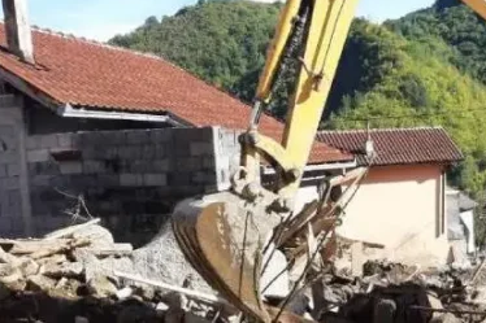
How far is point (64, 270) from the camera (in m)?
8.352
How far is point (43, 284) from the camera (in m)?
8.062
